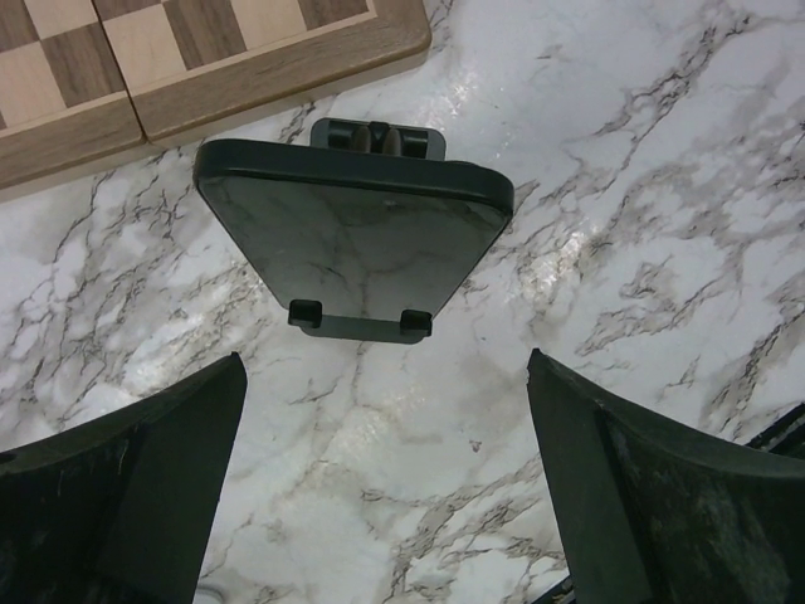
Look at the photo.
Input: If the camera swivels sideways, in which direction, left or right, is the chessboard at (105, 78) lost before it is ever centred?
Output: right
Input: Which way should the chessboard at (105, 78) slide to reach the farther side edge of the photo, right or left?
Output: right
